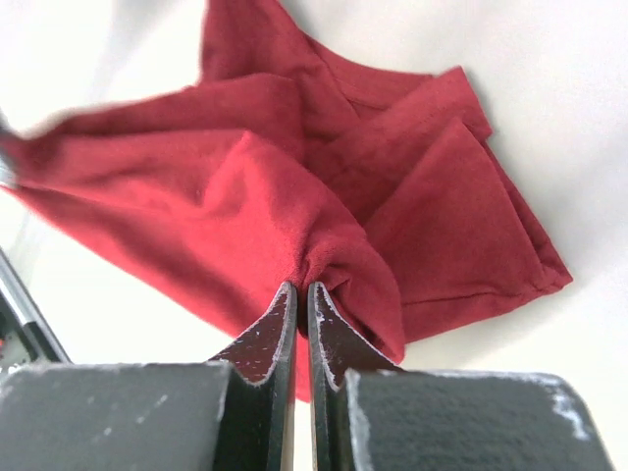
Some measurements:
1. I'd like the distance from the camera to the spot at pixel (x=555, y=365).
22.7 cm
2. I'd like the distance from the camera to the spot at pixel (x=332, y=329).
9.7 cm
3. I'd like the distance from the camera to the spot at pixel (x=163, y=323).
38.0 cm
4. I'd like the distance from the camera to the spot at pixel (x=454, y=128).
23.3 cm
5. I'd like the distance from the camera to the spot at pixel (x=306, y=187).
17.2 cm
6. I'd like the distance from the camera to the spot at pixel (x=250, y=96).
23.6 cm
